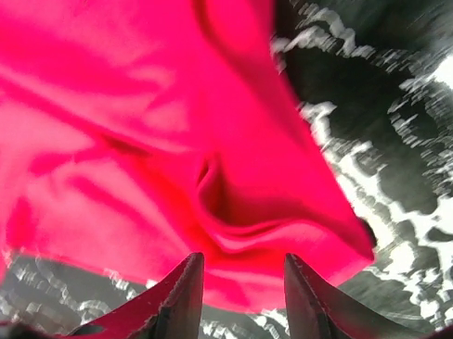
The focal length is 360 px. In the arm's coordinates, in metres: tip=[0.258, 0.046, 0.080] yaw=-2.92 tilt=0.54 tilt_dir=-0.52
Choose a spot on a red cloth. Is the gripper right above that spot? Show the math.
Red cloth: at (128, 135)
Going straight down, the gripper lands at: (289, 200)
Offset right in the picture ≈ -0.096 m
Offset up in the picture ≈ 0.028 m
Picture right, in the arm's axes = (cos(yaw), sin(yaw)) = (cos(-2.92), sin(-2.92)) = (-0.976, -0.220)
Picture up, in the arm's axes = (-sin(yaw), cos(yaw)) = (0.220, -0.976)
Move = offset right × picture right + offset up × picture up = -0.096 × (-0.976, -0.220) + 0.028 × (0.220, -0.976) = (0.100, -0.006) m
Target = tip + move = (0.258, 0.046) + (0.100, -0.006) = (0.358, 0.040) m
Length of the move = √(0.100² + (-0.006)²) = 0.100 m
Lined up (within 0.02 m)? 0.100 ≥ 0.02, so no
